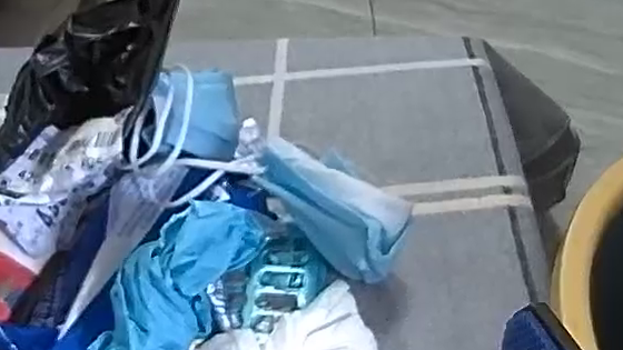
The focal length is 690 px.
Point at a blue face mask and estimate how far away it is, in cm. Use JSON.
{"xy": [355, 226], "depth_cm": 30.0}
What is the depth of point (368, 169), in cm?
38.9
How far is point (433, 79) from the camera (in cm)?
44.6
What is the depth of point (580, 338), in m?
0.245
